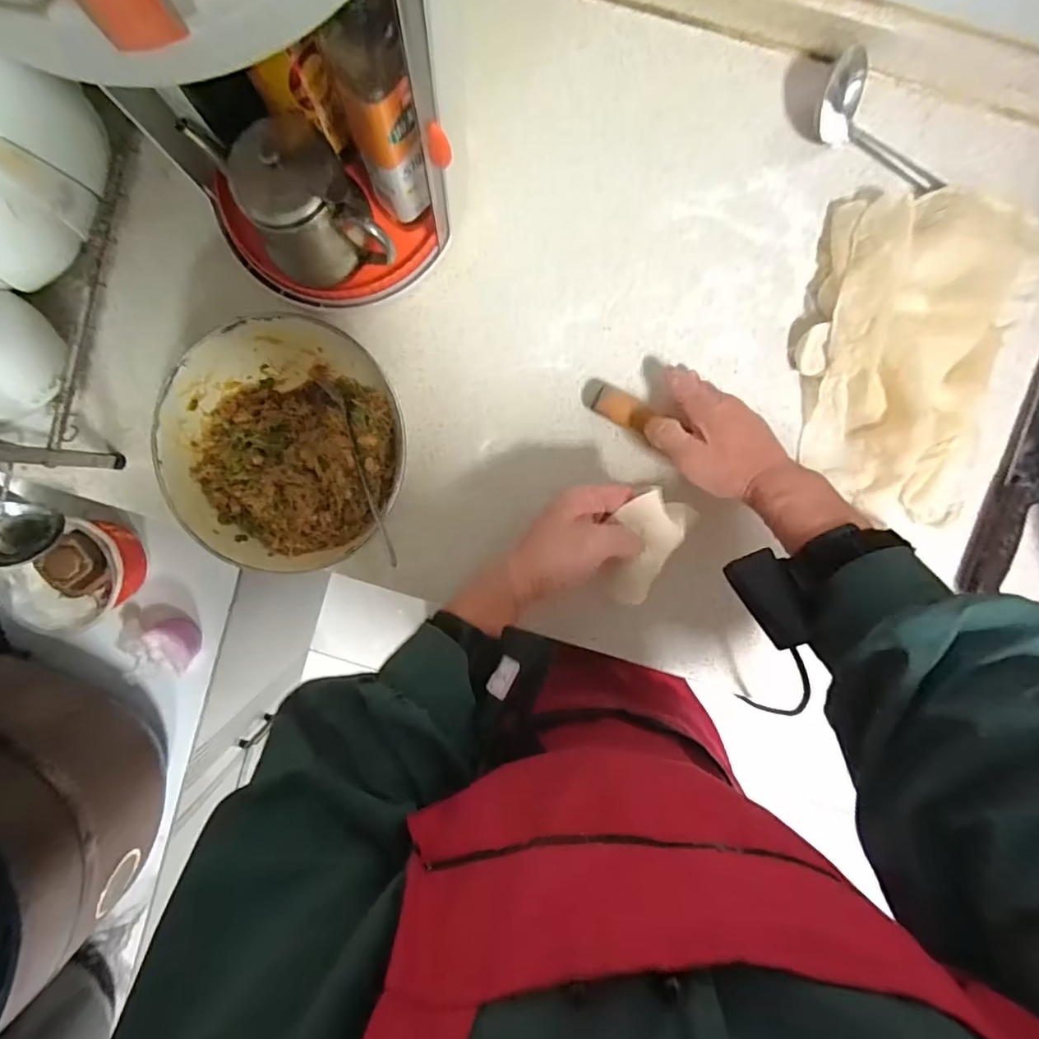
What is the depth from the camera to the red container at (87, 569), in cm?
55.8
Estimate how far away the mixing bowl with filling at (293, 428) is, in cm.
47.9
